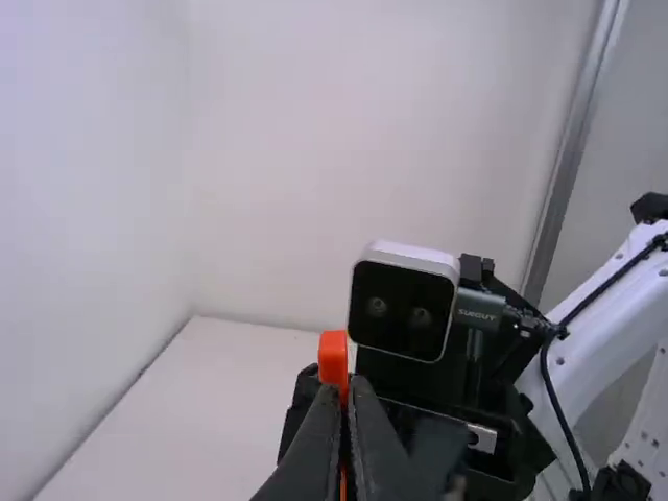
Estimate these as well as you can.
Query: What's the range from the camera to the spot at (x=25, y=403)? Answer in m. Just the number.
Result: 0.512
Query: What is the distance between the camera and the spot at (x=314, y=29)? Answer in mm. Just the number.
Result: 800
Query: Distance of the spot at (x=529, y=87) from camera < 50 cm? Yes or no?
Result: no
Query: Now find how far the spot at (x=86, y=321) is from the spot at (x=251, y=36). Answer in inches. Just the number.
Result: 24.1
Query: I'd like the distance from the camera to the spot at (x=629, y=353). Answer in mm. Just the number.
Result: 297
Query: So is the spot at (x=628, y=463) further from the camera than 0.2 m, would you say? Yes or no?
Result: yes
